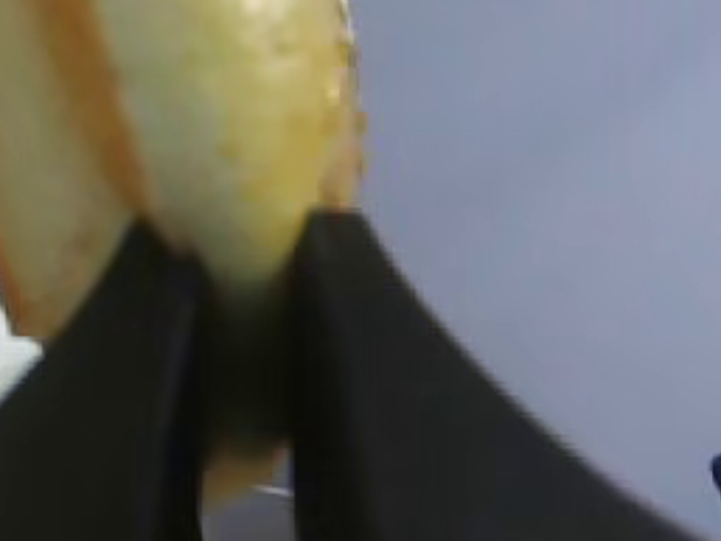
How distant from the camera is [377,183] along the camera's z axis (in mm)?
2038

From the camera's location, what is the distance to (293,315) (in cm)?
11.0

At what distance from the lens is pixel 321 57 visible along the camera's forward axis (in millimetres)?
112

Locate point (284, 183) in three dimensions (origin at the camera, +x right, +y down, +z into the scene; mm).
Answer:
(-6, -7, 110)

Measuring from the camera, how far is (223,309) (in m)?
0.11

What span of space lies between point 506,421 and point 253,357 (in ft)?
0.11

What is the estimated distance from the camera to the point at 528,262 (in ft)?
6.67

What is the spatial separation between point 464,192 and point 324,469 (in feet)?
6.31

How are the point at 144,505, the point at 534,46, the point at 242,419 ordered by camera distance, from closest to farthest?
the point at 144,505, the point at 242,419, the point at 534,46

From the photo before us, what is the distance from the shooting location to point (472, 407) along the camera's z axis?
0.09 meters

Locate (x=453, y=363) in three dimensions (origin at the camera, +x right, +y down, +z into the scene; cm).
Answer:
(0.6, 0.6, 9.4)

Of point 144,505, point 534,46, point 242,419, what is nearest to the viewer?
point 144,505

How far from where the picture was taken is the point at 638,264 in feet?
6.53

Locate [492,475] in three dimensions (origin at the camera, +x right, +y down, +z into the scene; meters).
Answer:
(0.007, 0.011, 0.080)

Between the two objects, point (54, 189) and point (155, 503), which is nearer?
point (155, 503)

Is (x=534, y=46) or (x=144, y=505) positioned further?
(x=534, y=46)

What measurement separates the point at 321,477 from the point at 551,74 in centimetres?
184.7

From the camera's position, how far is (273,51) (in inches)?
4.24

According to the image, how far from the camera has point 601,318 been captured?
2.04 meters

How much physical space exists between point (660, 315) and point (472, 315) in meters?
0.27

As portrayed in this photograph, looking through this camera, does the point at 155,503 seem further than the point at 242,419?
No
